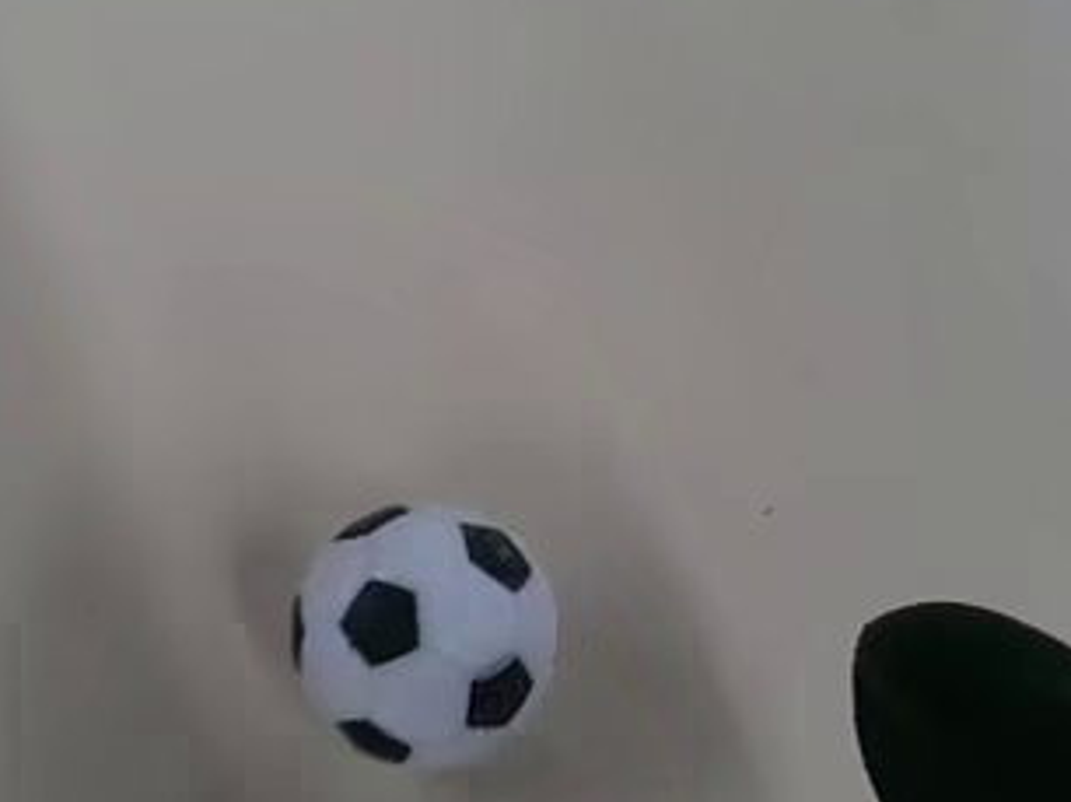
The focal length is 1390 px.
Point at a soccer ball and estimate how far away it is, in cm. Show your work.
Location: (428, 639)
Endpoints: (292, 637), (558, 637)
Size in the image = 558 - 292 = 266 px
True size ~ 2.3 cm
Depth = focal length * true size / size in the image = 1390 * 2.3 / 266 = 12.0 cm
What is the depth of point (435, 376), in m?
0.149
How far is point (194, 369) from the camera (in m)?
0.149
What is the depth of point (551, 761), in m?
0.129
